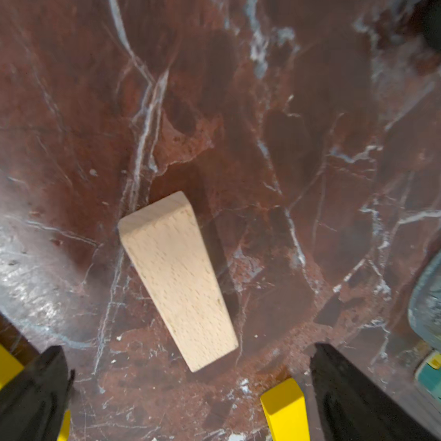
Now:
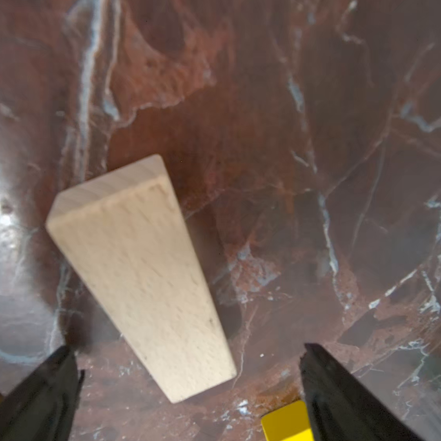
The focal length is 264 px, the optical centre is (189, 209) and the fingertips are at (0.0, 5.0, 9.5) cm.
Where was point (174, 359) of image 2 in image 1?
[194, 332]
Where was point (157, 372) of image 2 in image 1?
[182, 344]
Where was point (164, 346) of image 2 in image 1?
[187, 322]
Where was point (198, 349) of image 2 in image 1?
[210, 323]
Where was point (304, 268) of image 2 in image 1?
[280, 262]
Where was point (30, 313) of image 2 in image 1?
[91, 306]
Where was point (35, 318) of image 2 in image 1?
[94, 310]
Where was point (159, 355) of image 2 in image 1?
[184, 329]
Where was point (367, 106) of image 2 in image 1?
[308, 151]
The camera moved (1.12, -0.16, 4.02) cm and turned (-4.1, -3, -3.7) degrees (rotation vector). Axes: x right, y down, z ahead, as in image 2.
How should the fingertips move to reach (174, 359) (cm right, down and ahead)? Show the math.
Match in image 1: (194, 332)
Lens distortion: small
Corrected for the turn = (194, 332) rotated by (4.1, 3, 3.7) degrees = (200, 310)
Parallax in y = 310 − 359 = -49 px
Pixels from centre = 310 − 209 = 101 px
Depth = (focal length × move down − pixels from centre × move ahead) / parallax = (264 × (-0.16) − 101 × 4.02) / (-49) = (-42.24 − 406.02) / (-49) = -448.26 / (-49) = 9.1 cm
Right of the camera ≈ -0.5 cm
Down from the camera ≈ 4.9 cm
Offset = (right, down, depth) − fingertips = (-0.5, 4.9, 9.1) − (0.0, 5.0, 9.5) = (-0.5, -0.1, -0.4) cm
Between the fingers? yes
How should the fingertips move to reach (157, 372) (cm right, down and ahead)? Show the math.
Match in image 1: (182, 344)
Lens distortion: small
Corrected for the turn = (182, 344) rotated by (4.1, 3, 3.7) degrees = (188, 321)
Parallax in y = 321 − 372 = -51 px
Pixels from centre = 321 − 209 = 112 px
Depth = (focal length × move down − pixels from centre × move ahead) / parallax = (264 × (-0.16) − 112 × 4.02) / (-51) = (-42.24 − 450.24) / (-51) = -492.48 / (-51) = 9.7 cm
Right of the camera ≈ -1.2 cm
Down from the camera ≈ 5.6 cm
Offset = (right, down, depth) − fingertips = (-1.2, 5.6, 9.7) − (0.0, 5.0, 9.5) = (-1.2, 0.6, 0.2) cm
Between the fingers? yes
